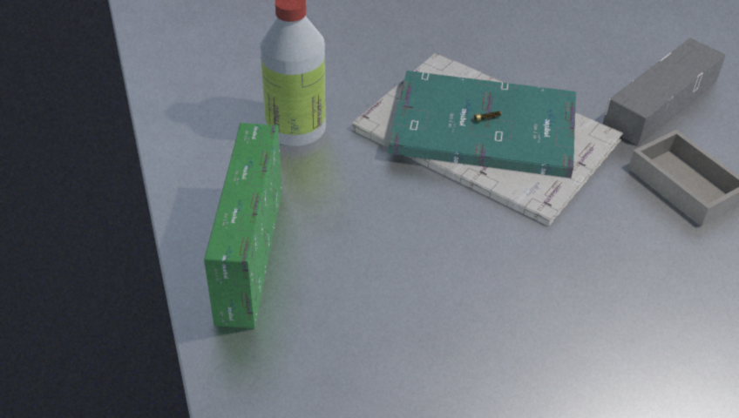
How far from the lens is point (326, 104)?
1.046 meters

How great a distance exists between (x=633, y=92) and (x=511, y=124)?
139mm

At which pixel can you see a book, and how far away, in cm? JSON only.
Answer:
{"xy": [491, 142], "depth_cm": 97.1}

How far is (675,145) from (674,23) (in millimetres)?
259

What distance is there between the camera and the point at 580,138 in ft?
3.278

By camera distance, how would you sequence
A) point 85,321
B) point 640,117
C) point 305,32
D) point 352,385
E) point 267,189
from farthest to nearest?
point 85,321
point 640,117
point 305,32
point 267,189
point 352,385

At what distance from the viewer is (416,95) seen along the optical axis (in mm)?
1025

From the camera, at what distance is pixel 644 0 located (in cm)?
121.6

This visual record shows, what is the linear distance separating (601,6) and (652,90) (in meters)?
0.230

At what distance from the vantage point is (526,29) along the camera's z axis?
1163 millimetres

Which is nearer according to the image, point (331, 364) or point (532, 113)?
point (331, 364)

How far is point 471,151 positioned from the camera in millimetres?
959

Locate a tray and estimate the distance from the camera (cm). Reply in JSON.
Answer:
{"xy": [687, 177], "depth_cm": 97.0}

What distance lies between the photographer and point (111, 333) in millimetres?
1771

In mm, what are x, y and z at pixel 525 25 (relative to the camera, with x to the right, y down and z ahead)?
(194, -228, 1168)

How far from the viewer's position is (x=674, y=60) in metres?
1.055

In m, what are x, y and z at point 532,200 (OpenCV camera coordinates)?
(0.162, -0.008, 0.930)

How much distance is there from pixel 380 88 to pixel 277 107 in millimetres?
154

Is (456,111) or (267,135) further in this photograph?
(456,111)
